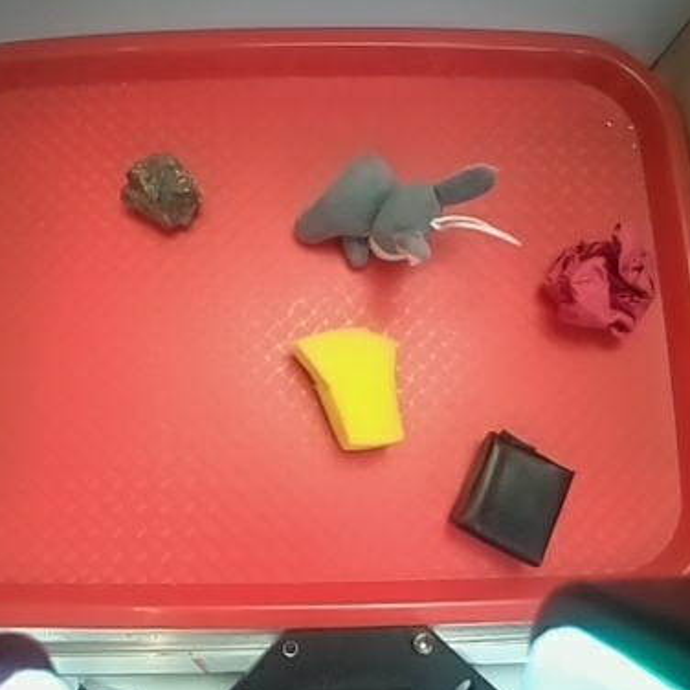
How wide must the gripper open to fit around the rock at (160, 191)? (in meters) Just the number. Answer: 0.037
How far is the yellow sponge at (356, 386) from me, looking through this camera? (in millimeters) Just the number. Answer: 260
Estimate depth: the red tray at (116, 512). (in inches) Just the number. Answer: 11.2
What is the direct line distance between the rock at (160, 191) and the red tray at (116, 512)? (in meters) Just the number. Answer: 0.153
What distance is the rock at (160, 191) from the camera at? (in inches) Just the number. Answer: 11.2
